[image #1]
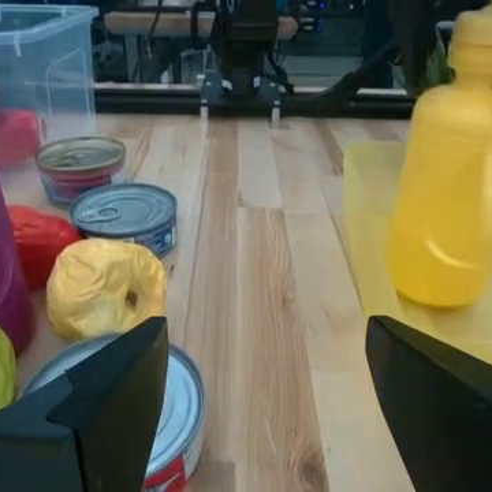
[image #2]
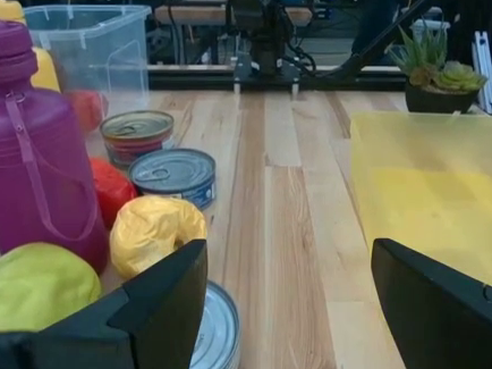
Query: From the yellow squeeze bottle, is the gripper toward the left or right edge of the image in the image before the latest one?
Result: left
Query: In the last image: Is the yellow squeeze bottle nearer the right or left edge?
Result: left
